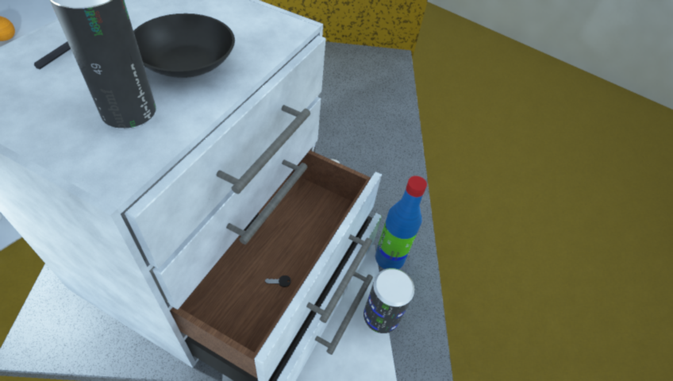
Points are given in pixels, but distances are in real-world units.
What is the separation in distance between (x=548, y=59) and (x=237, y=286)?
2.50 m

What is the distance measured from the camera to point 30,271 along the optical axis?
4.665 ft

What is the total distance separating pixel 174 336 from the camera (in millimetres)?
589

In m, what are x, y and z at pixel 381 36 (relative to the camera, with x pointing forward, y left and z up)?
(1.297, -0.135, 0.463)

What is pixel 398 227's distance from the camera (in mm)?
730

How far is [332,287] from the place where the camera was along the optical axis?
2.271 ft

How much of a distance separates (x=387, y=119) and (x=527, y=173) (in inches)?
42.65

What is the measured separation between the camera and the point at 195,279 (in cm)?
53.8

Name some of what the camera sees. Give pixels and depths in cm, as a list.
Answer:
- bottle (401, 226): 72.6 cm
- key (279, 281): 67.3 cm
- bowl (183, 44): 52.2 cm

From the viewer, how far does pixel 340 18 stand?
1.26 meters

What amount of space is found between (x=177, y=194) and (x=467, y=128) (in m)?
1.85

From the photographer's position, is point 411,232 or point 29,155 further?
point 411,232

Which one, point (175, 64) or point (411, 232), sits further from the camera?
point (411, 232)

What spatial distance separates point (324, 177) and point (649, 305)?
1455mm

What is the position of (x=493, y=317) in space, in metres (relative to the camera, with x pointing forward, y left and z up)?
(1.468, -0.535, -0.435)

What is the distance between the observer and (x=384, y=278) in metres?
0.69

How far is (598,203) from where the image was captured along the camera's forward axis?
72.60 inches

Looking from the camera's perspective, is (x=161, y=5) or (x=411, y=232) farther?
(x=411, y=232)
